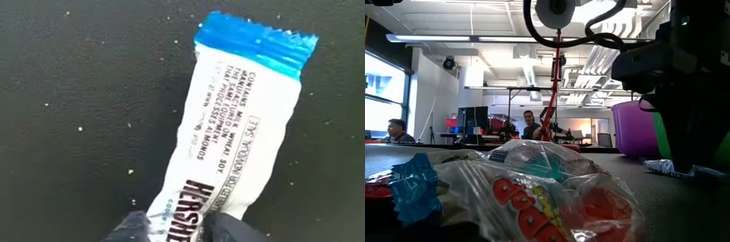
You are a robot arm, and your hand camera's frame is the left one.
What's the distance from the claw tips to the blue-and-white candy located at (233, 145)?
The blue-and-white candy located at (233, 145) is located 0.032 metres from the end effector's fingertips.
